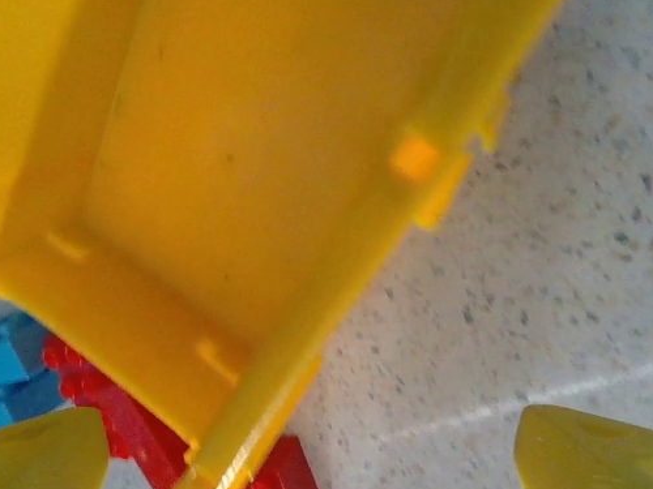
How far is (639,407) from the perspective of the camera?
15.2 centimetres

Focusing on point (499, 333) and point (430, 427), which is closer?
point (499, 333)

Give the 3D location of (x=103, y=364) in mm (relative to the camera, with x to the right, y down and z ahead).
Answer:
(-75, 40, 167)

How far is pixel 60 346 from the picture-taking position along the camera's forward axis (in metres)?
0.21

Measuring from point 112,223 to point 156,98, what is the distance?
0.178 ft

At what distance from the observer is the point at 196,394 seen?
0.564 ft

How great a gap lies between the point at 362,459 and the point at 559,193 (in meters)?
0.12

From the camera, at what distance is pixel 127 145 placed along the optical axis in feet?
0.59

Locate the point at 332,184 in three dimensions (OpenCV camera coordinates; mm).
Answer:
(2, -18, 158)

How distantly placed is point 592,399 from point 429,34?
0.383 ft

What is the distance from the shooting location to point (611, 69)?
12.6cm

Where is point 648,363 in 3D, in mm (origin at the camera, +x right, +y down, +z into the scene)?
(90, 33, 147)

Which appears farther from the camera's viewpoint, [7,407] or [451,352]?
[7,407]

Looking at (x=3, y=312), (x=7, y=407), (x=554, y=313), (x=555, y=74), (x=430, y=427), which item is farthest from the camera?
(x=3, y=312)

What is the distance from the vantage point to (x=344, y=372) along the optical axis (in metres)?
0.19

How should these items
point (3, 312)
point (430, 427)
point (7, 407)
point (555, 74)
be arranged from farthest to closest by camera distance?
point (3, 312) → point (7, 407) → point (430, 427) → point (555, 74)

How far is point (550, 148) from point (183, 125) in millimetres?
113

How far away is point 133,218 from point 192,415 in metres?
0.08

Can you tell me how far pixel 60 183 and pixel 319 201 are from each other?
0.09 metres

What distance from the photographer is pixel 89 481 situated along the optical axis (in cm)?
8.6

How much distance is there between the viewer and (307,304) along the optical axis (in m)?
0.09

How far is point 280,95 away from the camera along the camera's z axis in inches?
6.06

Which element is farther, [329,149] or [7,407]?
[7,407]
